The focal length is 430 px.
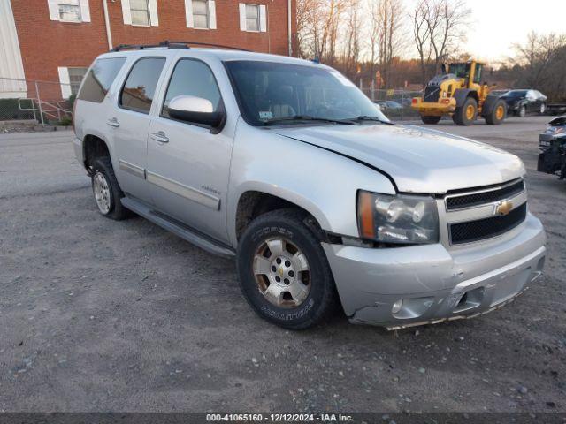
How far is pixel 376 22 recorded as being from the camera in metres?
37.2

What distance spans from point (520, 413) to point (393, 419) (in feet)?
2.21

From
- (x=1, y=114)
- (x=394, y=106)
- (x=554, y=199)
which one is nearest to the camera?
(x=554, y=199)

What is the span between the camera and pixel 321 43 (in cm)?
3291

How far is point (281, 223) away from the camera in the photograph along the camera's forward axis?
106 inches

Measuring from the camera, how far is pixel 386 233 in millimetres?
2332

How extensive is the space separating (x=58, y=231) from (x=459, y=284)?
425cm

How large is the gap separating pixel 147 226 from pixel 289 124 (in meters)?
2.56

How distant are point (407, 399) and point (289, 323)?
33.8 inches

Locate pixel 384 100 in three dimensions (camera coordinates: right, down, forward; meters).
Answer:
(6.28, -6.93, 26.48)

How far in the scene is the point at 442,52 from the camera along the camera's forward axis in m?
41.9

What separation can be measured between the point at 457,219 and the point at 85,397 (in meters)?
2.24

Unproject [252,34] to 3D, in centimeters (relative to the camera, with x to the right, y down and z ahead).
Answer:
(-176, -1026, 2461)

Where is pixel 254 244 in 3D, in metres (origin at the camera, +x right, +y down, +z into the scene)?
(-0.20, 0.22, 2.90)

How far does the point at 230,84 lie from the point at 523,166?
2.22 metres

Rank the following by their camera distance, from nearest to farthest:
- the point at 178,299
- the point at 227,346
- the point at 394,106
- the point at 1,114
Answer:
the point at 227,346
the point at 178,299
the point at 1,114
the point at 394,106

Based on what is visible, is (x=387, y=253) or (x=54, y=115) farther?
(x=54, y=115)

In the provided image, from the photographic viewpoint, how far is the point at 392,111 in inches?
996

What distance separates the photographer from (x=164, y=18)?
22141mm

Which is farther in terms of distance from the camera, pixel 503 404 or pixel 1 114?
pixel 1 114

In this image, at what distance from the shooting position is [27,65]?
19.7 meters

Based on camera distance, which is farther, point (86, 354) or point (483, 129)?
point (483, 129)

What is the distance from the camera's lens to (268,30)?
25109 mm
